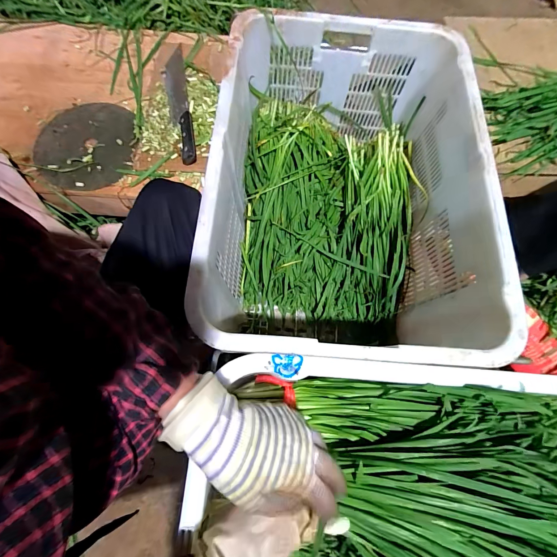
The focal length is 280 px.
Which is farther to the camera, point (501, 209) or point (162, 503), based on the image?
point (162, 503)

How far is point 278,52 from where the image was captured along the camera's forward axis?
60.8cm

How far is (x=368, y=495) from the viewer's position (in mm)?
322

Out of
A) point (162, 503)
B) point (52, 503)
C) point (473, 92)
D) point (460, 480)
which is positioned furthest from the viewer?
point (162, 503)

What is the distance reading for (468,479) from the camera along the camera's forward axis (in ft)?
1.040

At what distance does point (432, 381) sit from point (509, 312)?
0.155 meters

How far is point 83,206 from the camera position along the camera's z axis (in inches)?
22.38

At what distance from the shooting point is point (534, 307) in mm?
658

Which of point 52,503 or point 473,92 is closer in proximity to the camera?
point 52,503

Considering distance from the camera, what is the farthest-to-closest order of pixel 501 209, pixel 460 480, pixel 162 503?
pixel 162 503 > pixel 501 209 > pixel 460 480

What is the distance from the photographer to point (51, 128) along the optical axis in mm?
561

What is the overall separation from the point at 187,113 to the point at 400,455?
64.1 cm

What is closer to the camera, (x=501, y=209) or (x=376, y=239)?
(x=501, y=209)

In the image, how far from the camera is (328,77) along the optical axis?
654 millimetres

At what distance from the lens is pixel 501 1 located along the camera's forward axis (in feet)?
3.530

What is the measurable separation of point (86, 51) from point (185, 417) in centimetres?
80.3

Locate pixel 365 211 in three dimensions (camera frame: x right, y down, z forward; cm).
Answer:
(19.7, -15.2, 64.4)

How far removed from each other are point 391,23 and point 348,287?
0.539 m

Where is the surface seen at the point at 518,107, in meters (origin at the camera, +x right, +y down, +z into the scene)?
(0.499, -0.354, 0.591)

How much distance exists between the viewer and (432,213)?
0.592 m

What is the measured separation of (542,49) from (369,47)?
0.452 m

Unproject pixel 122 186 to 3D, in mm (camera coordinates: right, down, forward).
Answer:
(-294, -173, 538)

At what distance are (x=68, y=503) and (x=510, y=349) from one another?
0.489m
